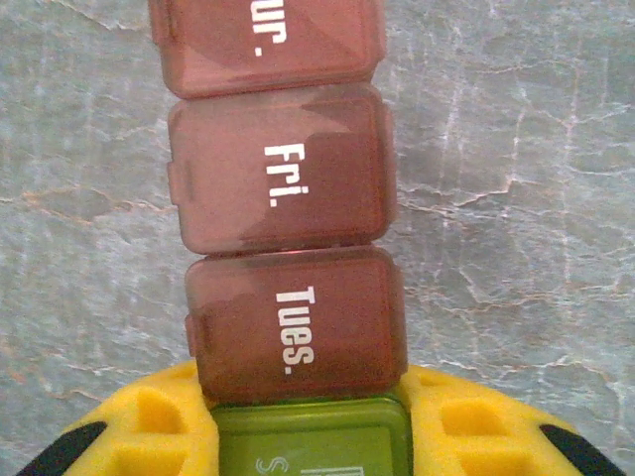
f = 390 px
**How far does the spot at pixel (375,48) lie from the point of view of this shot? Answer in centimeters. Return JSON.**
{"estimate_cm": 6.6}

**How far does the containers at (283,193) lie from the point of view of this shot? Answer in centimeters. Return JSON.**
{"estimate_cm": 6.8}

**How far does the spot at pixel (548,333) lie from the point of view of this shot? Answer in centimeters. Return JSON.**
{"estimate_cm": 12.3}

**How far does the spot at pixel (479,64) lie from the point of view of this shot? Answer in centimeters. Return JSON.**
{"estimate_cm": 12.6}

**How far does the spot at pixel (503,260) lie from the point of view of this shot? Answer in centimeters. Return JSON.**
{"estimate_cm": 12.7}

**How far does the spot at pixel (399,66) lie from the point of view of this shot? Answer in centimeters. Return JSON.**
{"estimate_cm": 13.4}

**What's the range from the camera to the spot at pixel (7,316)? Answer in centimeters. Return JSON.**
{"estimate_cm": 21.7}

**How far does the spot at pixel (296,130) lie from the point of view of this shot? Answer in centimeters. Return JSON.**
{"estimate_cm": 6.7}

